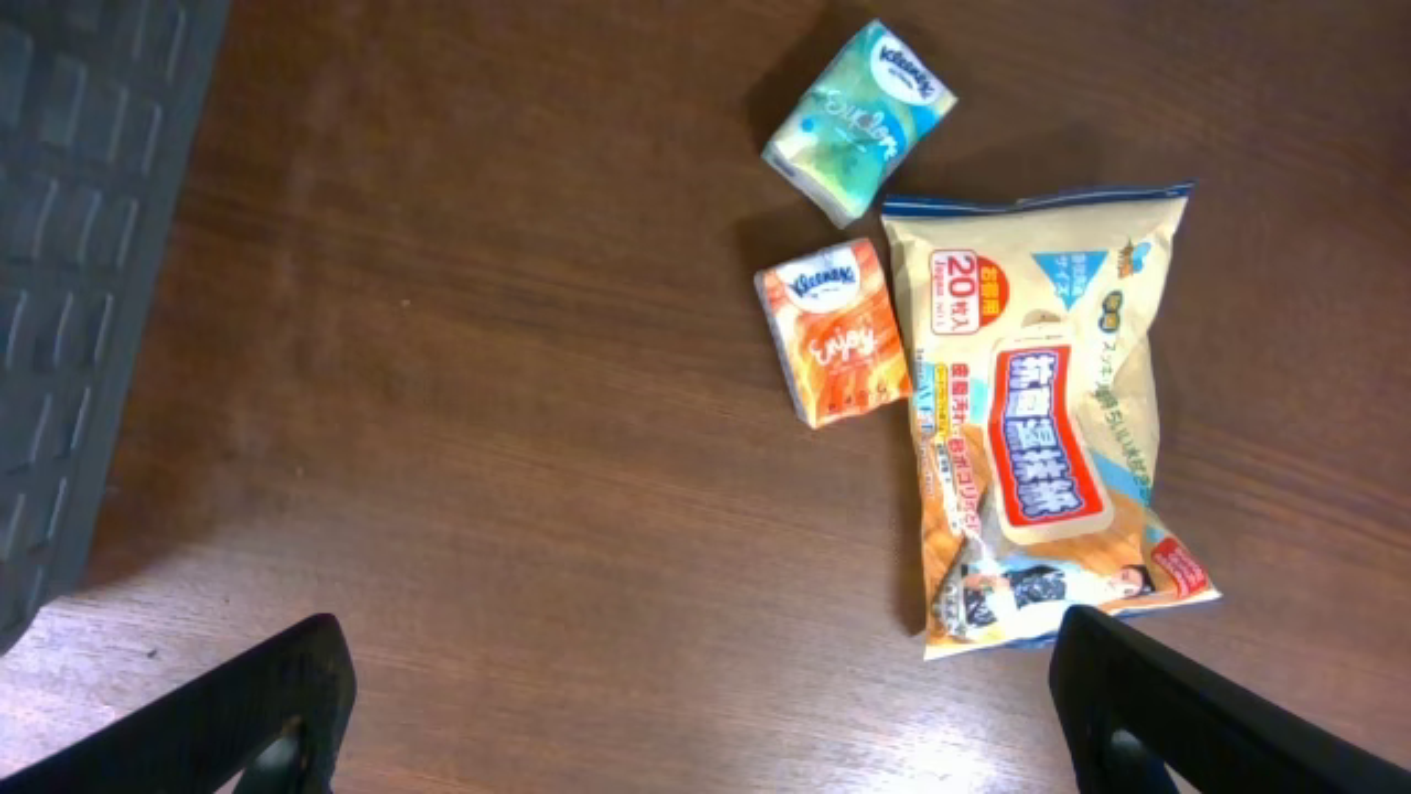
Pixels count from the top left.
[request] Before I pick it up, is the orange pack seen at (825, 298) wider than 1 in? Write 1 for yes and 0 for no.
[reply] 1
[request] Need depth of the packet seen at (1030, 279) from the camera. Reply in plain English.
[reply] I'd estimate 13 in.
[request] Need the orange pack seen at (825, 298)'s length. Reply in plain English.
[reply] It's about 3 in long.
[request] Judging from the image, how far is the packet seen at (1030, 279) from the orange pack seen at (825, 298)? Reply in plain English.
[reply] Best guess: 4 in.
